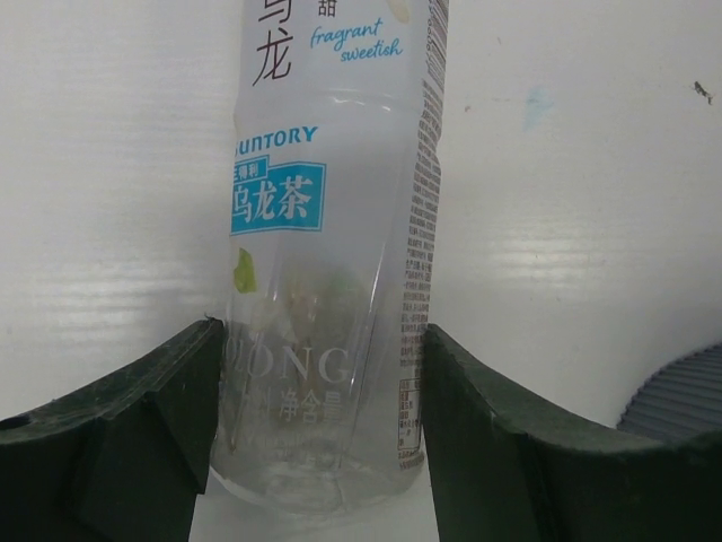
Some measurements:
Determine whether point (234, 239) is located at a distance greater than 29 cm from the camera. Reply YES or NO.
NO.

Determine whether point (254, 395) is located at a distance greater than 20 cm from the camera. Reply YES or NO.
NO.

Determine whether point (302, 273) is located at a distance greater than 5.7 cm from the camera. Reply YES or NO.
YES.

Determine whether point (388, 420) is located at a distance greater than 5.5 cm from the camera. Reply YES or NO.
YES.

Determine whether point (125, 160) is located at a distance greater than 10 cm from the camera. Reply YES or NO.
YES.

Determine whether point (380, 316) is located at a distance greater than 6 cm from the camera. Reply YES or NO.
YES.

